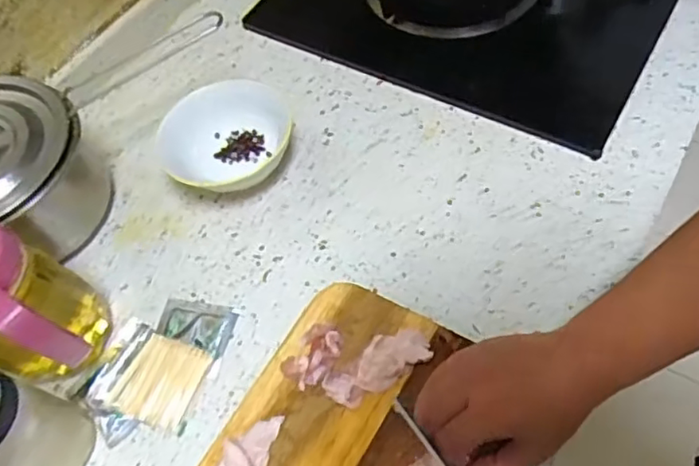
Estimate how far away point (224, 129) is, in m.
0.551
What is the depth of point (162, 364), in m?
0.478
